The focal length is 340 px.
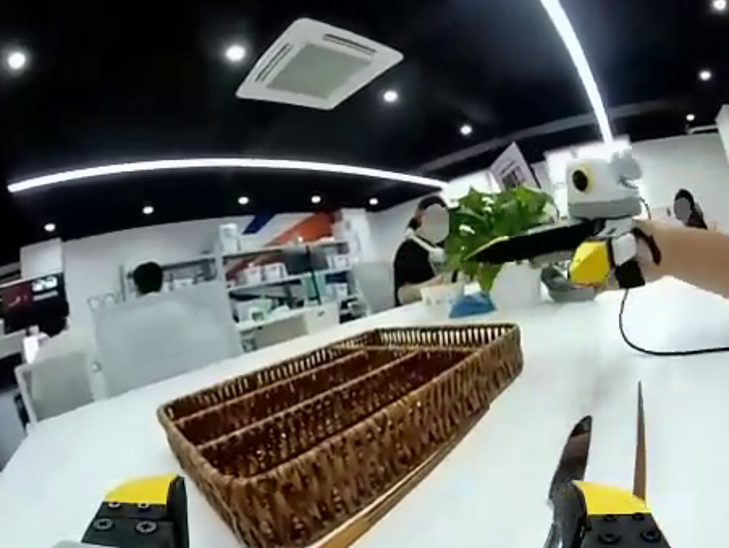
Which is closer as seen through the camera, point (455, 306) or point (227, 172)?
point (455, 306)

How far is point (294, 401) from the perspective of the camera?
33.4 cm

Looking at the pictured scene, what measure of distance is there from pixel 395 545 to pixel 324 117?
11.288 ft

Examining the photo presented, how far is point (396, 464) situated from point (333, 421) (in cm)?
8.8

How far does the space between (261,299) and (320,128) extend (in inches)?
74.65

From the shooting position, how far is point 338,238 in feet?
17.141

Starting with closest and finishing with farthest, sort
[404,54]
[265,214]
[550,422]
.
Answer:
[550,422]
[404,54]
[265,214]

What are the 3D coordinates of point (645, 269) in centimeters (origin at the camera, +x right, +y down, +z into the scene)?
(28.9, -1.6, 26.6)

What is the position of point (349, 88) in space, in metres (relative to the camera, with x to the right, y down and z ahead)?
(-0.123, -1.438, 2.349)

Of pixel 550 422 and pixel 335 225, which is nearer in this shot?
pixel 550 422

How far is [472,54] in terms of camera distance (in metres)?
2.347

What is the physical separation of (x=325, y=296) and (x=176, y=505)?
155.29 inches

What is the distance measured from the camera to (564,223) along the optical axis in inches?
12.63

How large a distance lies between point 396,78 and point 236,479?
3.121 meters

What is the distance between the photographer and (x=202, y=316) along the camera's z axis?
0.989 m

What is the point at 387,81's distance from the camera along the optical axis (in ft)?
8.769

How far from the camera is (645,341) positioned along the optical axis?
1.012 ft

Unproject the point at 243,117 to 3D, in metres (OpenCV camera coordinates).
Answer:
(-1.093, -1.448, 2.732)

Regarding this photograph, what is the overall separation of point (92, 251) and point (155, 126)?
206.8cm

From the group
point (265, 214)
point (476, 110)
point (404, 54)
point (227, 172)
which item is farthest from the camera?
point (265, 214)

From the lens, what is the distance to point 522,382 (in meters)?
0.314

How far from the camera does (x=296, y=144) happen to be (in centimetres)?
351.4

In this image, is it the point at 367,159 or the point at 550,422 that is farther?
the point at 367,159
